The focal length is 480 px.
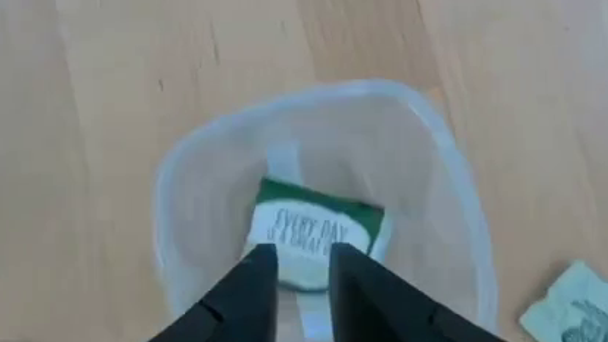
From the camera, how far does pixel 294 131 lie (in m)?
0.183

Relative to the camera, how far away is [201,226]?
0.177m

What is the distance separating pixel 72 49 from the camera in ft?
0.586

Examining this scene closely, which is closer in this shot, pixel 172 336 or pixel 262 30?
pixel 172 336

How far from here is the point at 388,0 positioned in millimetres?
194

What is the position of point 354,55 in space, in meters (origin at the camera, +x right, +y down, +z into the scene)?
(0.019, -0.045, 0.191)

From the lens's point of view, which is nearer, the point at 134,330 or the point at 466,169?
the point at 134,330

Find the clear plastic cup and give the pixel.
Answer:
[464,260]

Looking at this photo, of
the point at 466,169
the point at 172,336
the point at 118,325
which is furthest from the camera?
the point at 466,169

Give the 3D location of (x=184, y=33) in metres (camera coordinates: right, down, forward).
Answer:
(-0.047, -0.054, 0.184)

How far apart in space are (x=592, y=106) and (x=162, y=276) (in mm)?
179

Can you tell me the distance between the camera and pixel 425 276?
18.5 centimetres

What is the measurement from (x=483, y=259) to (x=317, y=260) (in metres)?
0.065

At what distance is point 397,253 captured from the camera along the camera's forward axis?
0.604 feet

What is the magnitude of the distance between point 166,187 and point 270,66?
62 millimetres

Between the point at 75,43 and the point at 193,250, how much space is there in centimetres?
9.4

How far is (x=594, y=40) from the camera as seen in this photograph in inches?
7.95

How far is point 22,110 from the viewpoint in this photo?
0.174 metres
